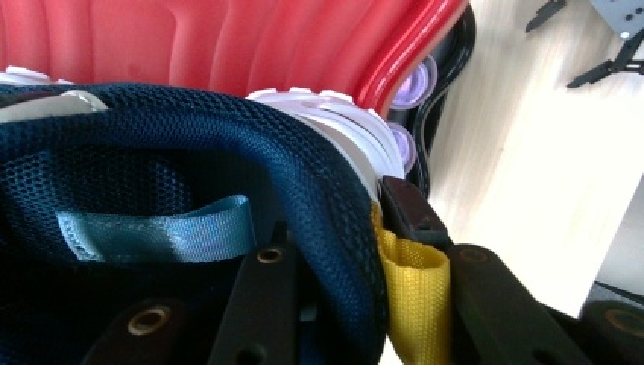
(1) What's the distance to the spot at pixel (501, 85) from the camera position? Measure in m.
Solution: 0.416 metres.
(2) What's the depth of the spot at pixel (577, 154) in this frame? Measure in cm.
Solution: 40.0 centimetres.
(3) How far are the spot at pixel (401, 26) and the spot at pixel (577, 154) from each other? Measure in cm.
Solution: 36.8 centimetres.
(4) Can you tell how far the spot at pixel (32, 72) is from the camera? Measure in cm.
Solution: 14.8 centimetres.
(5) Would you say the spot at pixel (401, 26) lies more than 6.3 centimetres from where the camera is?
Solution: Yes.
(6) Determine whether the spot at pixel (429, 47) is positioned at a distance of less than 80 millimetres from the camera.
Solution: No.
